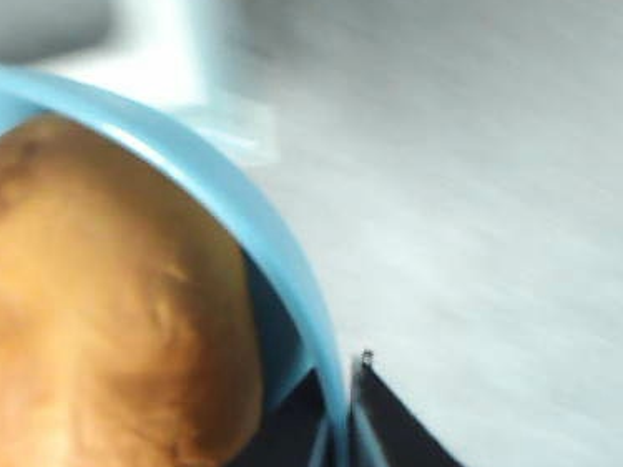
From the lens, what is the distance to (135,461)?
115mm

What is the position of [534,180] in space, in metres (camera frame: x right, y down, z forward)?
(0.080, -0.019, 0.266)

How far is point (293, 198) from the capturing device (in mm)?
309

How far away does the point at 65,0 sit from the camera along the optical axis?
1.092 feet

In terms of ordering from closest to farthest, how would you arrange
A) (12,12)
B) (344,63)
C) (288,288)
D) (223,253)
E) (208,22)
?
(288,288) → (223,253) → (344,63) → (208,22) → (12,12)

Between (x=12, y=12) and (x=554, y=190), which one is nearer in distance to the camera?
(x=554, y=190)

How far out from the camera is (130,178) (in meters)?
0.128

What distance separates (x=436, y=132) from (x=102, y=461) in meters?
0.195

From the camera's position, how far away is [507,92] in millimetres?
264

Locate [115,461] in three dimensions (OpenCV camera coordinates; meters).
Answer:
(-0.029, 0.034, 0.114)

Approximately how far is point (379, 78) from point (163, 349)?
0.186m

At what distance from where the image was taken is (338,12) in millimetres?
283

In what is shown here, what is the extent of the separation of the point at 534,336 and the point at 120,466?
0.650ft

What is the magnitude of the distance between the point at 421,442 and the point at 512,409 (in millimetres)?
202

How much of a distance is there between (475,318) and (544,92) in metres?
0.088

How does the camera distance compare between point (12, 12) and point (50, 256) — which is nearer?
point (50, 256)

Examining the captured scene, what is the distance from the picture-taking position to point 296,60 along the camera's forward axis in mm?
295

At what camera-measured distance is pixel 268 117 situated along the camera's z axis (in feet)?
1.002

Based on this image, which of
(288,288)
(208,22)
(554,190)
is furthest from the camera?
(208,22)

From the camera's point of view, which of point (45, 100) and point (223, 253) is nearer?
point (45, 100)

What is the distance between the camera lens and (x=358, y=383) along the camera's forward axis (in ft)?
0.399

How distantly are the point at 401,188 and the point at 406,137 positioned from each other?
2.0 centimetres

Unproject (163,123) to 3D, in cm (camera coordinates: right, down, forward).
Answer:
(-2.5, -1.9, 12.9)
